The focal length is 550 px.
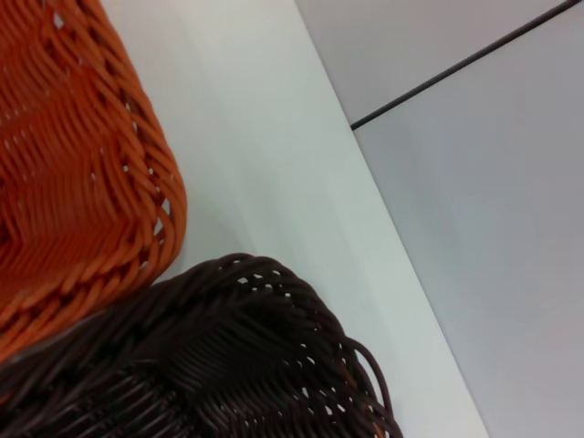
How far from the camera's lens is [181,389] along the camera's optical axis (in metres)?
0.255

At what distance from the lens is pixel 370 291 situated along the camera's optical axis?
0.349 metres

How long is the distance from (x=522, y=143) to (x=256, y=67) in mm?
159

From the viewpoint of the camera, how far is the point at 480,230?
0.333 metres

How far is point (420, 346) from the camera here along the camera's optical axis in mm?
364

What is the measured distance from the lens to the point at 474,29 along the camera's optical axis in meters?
0.296

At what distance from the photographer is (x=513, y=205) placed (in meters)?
0.315

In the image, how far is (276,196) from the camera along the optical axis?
0.324 m

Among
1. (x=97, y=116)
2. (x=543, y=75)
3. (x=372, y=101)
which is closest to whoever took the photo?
(x=97, y=116)

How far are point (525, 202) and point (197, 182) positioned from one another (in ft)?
0.595

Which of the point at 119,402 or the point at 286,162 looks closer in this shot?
the point at 119,402

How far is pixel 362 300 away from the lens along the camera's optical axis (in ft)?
1.129

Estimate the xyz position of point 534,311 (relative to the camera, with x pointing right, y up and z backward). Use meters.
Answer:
(0.140, -0.054, -0.331)

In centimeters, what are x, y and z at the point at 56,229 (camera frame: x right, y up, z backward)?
(-8.9, -0.3, -20.5)

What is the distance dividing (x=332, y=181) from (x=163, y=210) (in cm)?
18.3

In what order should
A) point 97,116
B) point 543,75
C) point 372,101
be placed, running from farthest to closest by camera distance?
point 372,101 > point 543,75 > point 97,116

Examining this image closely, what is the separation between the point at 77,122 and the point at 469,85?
20.8cm

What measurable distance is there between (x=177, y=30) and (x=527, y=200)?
0.711 ft

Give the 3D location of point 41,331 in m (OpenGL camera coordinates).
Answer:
(-0.069, -0.030, -0.150)

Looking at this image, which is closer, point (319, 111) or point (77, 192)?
point (77, 192)

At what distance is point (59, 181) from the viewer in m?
0.206

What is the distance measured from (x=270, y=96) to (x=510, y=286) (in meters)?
0.185

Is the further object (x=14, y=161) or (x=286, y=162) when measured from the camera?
(x=286, y=162)
